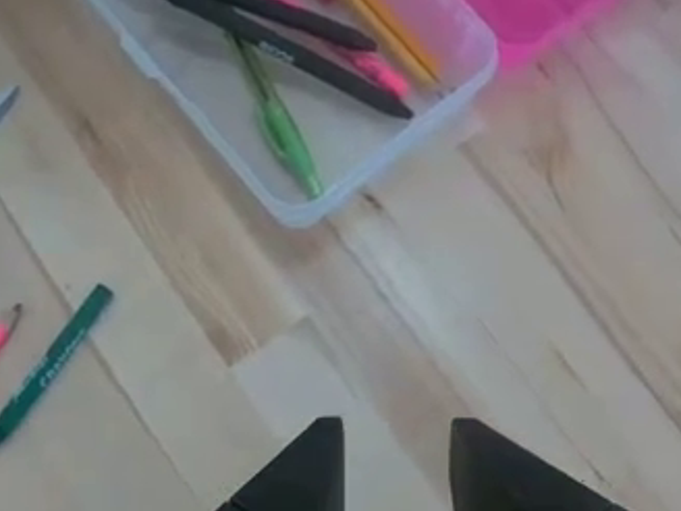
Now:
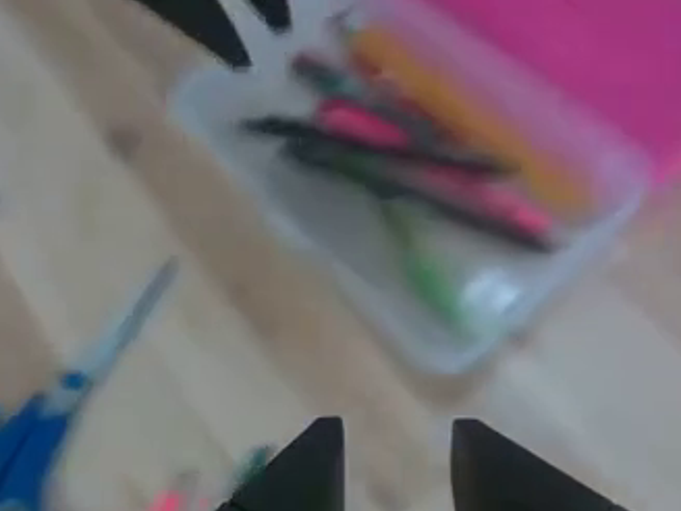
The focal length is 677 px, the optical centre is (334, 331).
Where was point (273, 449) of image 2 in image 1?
[111, 287]
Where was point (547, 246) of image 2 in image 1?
[401, 111]
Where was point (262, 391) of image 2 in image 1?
[104, 229]
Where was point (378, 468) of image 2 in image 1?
[217, 311]
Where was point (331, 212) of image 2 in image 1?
[189, 54]
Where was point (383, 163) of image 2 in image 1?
[247, 7]
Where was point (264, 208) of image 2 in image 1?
[119, 41]
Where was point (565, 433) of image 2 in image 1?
[398, 289]
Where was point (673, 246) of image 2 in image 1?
[515, 126]
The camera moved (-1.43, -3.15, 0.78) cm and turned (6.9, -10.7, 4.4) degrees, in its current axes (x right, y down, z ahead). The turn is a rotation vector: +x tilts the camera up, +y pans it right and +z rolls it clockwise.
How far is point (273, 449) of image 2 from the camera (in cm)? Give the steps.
In image 1: (111, 287)
Lens distortion: small
Corrected for the turn = (111, 287) rotated by (-6.9, 10.7, -4.4) degrees = (245, 381)
Parallax in y = 381 - 449 = -68 px
Pixels from centre = 381 - 331 = 50 px
Depth = (focal length · move down - pixels from centre · move ahead) / parallax = (677 · (-3.15) - 50 · 0.78) / (-68) = (-2132.55 - 39) / (-68) = -2171.55 / (-68) = 31.9 cm
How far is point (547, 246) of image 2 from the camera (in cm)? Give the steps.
In image 1: (401, 111)
Lens distortion: small
Corrected for the turn = (401, 111) rotated by (-6.9, 10.7, -4.4) degrees = (514, 183)
Parallax in y = 183 - 246 = -63 px
Pixels from centre = 183 - 331 = -148 px
Depth = (focal length · move down - pixels from centre · move ahead) / parallax = (677 · (-3.15) - (-148) · 0.78) / (-63) = (-2132.55 - (-115.44)) / (-63) = -2017.11 / (-63) = 32.0 cm
